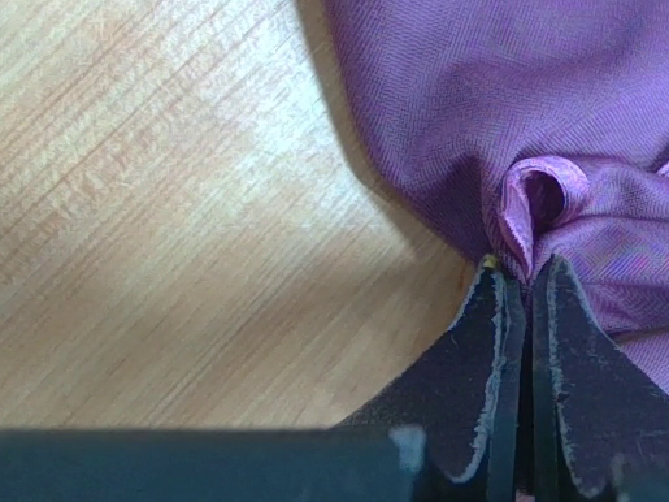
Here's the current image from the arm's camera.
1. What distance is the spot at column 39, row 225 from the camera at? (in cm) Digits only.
12.8
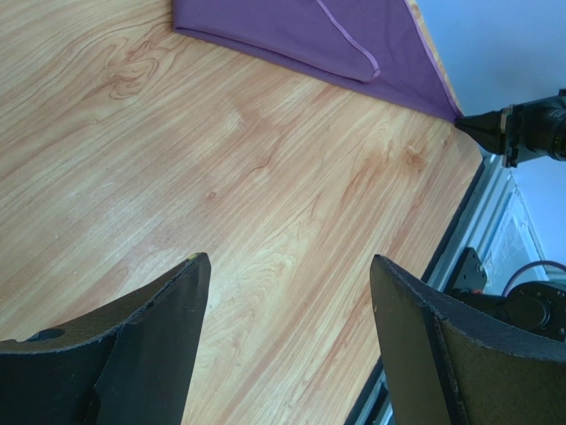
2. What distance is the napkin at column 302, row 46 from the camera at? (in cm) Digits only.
36.3
